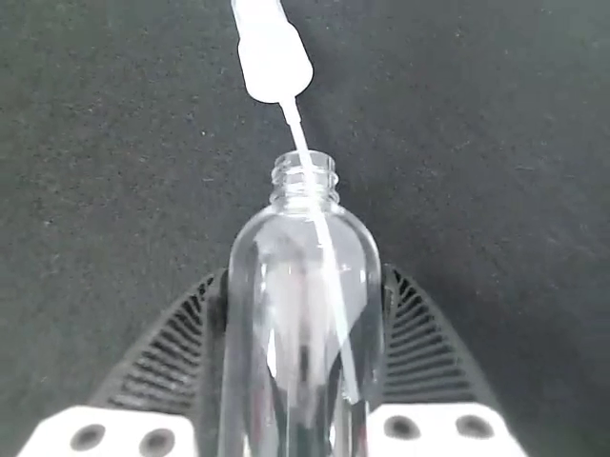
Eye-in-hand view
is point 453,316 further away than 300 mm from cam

No.

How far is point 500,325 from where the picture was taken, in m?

0.136 m.

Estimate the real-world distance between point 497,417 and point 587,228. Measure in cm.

9.5 cm.

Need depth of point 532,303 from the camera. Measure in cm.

13.7 cm.

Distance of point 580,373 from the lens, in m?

0.130 m.

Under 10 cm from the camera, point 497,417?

Yes.

